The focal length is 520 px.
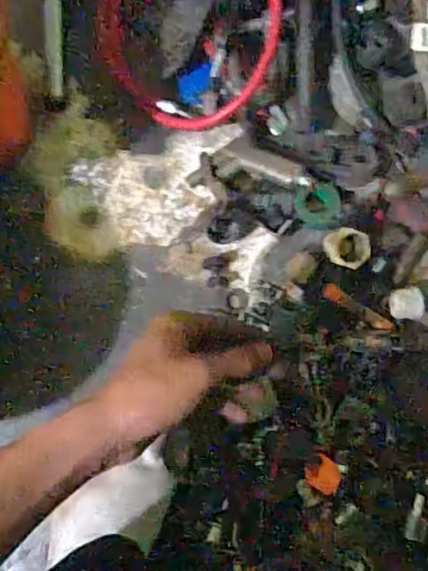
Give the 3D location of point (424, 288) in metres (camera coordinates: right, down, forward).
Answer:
(0.201, 0.003, 0.487)

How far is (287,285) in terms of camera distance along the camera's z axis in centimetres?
50.1

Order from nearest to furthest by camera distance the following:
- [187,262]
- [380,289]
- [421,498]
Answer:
[421,498]
[380,289]
[187,262]

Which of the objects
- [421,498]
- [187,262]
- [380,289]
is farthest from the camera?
[187,262]

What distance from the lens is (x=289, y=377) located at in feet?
1.565

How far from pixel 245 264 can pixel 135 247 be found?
11.6 cm

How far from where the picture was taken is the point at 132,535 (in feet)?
1.513

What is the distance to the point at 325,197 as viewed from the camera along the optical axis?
19.39 inches

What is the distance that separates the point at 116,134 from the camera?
553 millimetres

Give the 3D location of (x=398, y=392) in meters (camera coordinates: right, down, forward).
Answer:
(0.168, 0.097, 0.466)

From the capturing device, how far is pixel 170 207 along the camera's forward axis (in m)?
0.541

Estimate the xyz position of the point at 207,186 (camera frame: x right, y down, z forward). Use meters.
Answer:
(-0.006, -0.098, 0.523)

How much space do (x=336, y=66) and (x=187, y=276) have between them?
25.5cm

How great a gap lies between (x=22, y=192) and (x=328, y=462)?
1.271 feet

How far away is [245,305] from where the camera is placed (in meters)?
0.514

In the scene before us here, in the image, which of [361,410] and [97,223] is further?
[97,223]

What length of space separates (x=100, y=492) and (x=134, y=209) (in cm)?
27.7

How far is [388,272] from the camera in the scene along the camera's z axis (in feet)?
1.589

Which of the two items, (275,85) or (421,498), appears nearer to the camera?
(421,498)

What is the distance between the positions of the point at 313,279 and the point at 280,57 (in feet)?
0.727

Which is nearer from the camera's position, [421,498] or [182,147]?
[421,498]

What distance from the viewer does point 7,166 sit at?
507 mm

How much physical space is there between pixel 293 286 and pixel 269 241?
0.050 metres
